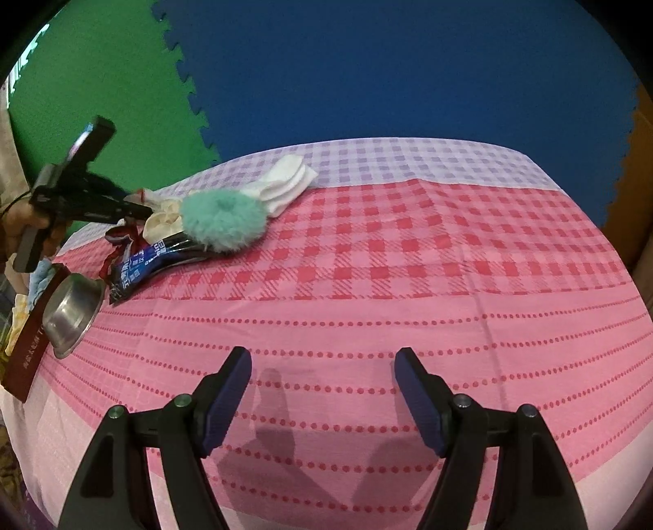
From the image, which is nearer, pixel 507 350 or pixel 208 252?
pixel 507 350

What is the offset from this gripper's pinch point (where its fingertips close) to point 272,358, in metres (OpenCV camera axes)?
(-0.032, 0.014, 0.017)

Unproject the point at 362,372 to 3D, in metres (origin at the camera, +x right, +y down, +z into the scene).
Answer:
(0.022, 0.054, 0.131)

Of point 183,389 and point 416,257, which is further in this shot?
point 416,257

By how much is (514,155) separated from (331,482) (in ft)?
1.77

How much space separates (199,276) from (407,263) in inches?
7.08

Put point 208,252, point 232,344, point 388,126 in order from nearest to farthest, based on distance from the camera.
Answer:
point 232,344, point 208,252, point 388,126

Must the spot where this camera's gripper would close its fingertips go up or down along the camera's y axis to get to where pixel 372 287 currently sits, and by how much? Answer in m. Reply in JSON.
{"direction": "up", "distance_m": 0.029}

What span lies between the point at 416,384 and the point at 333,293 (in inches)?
3.85

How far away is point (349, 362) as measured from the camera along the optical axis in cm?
13.7

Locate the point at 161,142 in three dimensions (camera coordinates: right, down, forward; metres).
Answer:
(-0.328, -0.273, 0.377)

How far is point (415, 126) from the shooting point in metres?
0.35

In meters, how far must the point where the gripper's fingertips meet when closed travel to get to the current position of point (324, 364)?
0.02

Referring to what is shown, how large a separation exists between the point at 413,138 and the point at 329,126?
148 mm

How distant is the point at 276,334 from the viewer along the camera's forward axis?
158 millimetres

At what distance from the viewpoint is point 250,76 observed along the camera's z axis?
0.30m

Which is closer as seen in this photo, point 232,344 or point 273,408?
point 273,408

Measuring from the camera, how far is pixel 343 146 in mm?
370

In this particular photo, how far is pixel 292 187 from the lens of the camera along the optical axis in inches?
10.30

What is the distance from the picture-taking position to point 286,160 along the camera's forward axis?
27.5cm

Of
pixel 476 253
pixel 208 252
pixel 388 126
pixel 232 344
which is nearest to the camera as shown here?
pixel 232 344

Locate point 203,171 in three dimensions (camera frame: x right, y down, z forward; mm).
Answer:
(-233, -205, 419)

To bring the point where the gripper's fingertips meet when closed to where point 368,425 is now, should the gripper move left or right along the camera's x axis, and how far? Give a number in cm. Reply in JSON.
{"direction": "right", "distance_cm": 2.2}

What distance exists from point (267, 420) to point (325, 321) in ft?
0.24

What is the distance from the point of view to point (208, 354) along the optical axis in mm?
153

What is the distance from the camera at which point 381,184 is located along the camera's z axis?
28.1cm

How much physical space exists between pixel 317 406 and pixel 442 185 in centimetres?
27.7
